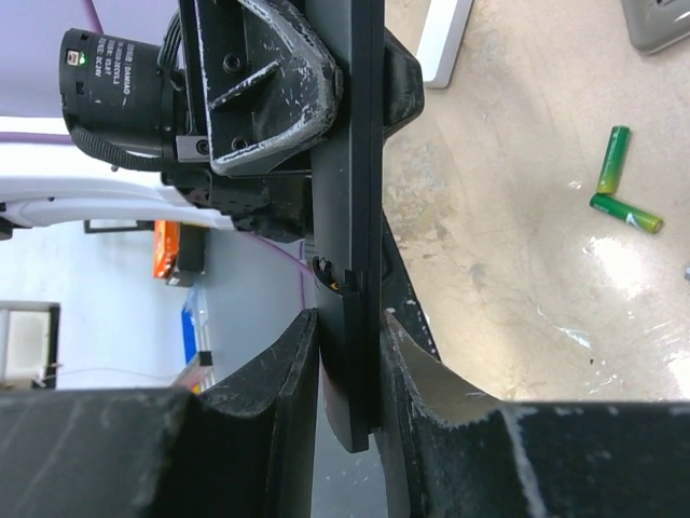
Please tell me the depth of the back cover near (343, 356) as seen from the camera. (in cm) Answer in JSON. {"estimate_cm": 11.9}
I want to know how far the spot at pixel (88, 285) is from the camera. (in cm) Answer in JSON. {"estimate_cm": 229.5}
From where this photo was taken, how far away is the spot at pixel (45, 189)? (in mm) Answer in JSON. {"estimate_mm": 308}
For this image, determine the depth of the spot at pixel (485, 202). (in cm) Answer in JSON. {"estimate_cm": 35.5}
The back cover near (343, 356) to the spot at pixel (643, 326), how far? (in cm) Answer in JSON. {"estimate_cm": 22.8}
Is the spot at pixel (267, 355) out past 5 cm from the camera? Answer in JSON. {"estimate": true}
